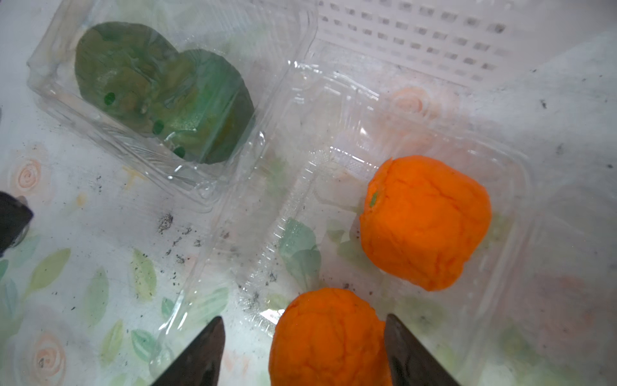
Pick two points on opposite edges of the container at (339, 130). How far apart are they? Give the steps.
Physical size ≈ 20.0 cm
Edges: (224, 201), (490, 319)
Apparent size = sqrt((490 - 224)^2 + (319 - 201)^2) = 291 px
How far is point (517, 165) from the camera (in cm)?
14.4
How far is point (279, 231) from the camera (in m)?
0.168
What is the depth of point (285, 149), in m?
0.176
